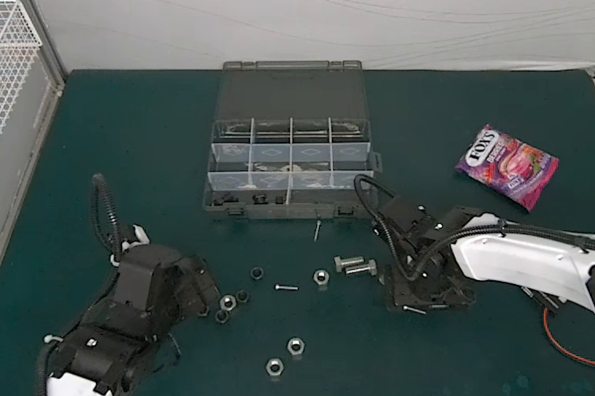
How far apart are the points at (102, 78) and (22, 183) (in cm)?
26.3
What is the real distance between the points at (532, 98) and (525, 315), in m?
0.509
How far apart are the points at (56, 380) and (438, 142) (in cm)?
75.9
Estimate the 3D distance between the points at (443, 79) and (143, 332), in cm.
81.0
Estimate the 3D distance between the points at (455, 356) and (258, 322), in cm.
30.4
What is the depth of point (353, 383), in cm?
84.0
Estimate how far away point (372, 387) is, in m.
0.835
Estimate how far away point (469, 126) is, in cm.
113.4
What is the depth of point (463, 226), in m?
0.670
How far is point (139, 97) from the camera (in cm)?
123.7
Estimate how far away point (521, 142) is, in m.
1.102
